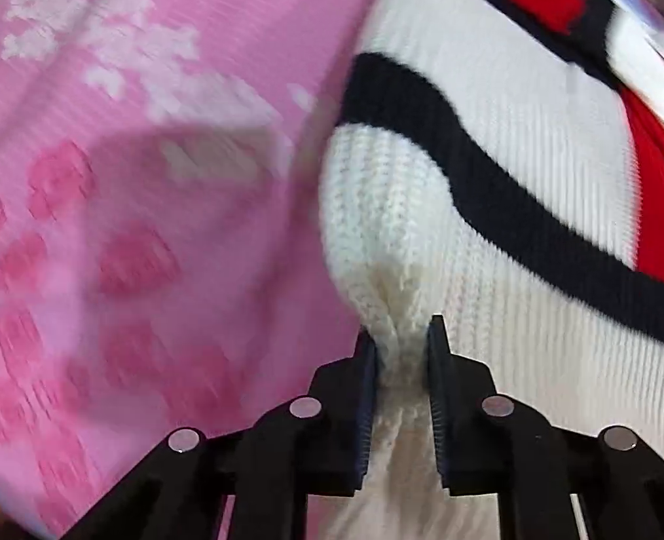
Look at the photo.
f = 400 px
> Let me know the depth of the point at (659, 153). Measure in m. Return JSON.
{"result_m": 0.227}
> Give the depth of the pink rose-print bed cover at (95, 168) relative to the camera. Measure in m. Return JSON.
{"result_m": 0.142}
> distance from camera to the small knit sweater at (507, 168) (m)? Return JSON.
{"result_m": 0.182}
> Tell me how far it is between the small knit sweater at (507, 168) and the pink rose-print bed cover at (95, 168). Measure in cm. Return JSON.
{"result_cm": 19.3}
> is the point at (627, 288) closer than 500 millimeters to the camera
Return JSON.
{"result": true}
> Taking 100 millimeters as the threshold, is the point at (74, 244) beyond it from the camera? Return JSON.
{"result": true}
